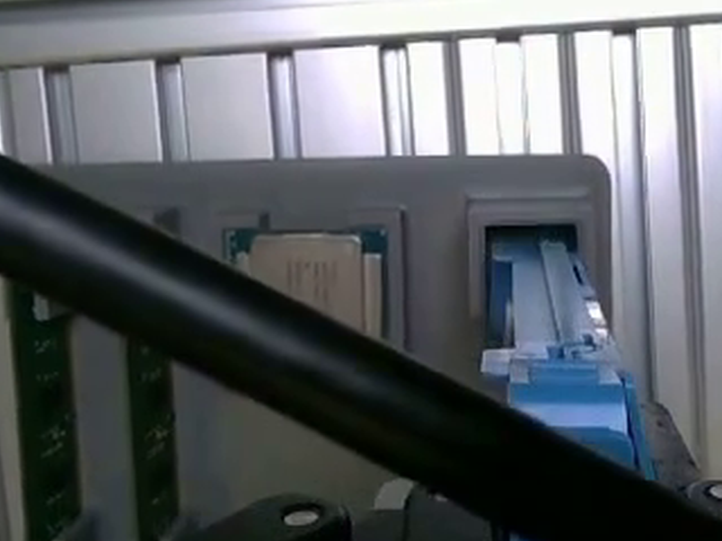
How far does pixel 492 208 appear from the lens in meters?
0.29

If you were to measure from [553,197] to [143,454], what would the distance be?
163mm

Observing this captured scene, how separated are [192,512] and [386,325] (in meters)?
0.10

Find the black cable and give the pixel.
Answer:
(120, 285)

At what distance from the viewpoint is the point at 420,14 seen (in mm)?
301

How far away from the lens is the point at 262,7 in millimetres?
310

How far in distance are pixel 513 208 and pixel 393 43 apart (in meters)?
0.07

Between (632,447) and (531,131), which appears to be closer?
(632,447)

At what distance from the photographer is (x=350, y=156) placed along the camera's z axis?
1.016 feet

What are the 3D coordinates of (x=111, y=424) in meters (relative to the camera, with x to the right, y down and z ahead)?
(-0.086, 0.053, 0.332)

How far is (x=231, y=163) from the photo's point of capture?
31.4 cm

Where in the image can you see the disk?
(569,397)

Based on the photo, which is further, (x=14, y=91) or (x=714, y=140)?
(x=14, y=91)

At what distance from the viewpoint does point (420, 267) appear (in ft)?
1.00

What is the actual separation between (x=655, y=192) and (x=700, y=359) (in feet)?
0.20

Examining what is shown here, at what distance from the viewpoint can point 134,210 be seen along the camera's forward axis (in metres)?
0.31

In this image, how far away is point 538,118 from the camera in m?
0.30

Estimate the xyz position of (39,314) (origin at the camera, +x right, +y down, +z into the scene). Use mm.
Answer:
(-105, 14, 316)

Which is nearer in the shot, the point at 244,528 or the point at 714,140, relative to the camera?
the point at 244,528
